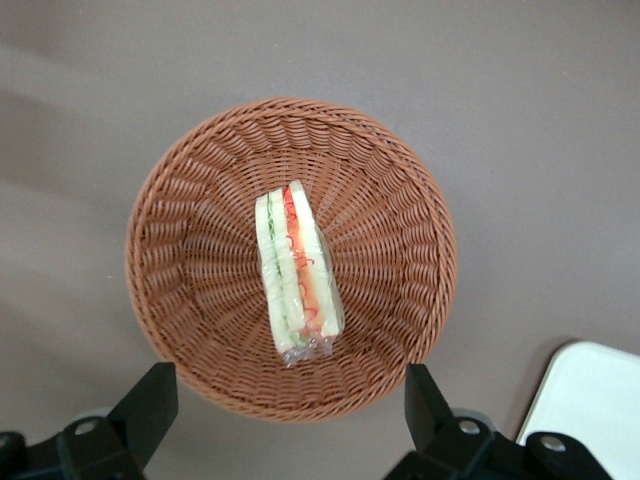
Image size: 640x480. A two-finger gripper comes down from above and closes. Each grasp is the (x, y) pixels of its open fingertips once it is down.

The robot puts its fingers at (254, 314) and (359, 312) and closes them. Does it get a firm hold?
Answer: Yes

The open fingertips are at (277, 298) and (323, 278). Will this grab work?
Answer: No

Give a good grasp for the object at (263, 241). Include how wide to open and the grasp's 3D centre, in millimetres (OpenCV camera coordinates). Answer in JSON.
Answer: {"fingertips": [[259, 298], [335, 266]], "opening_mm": 64, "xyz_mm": [-19, 29, 298]}

